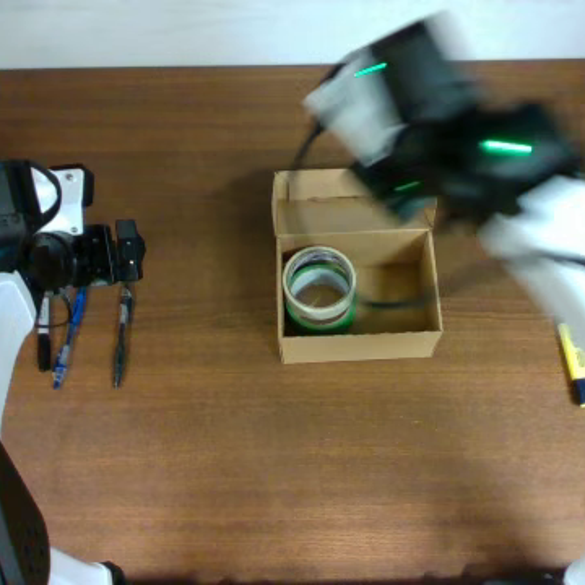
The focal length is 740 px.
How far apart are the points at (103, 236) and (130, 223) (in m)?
0.04
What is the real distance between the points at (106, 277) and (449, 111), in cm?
43.0
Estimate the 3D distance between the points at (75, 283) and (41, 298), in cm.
14.3
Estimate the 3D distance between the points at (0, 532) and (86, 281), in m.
0.38
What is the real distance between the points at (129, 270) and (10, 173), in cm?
16.9
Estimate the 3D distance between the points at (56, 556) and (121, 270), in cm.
31.7
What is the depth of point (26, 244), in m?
0.63
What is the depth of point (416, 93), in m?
0.50
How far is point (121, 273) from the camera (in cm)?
80.0
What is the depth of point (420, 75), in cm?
49.7
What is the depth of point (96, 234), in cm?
77.6
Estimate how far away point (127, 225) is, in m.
0.80
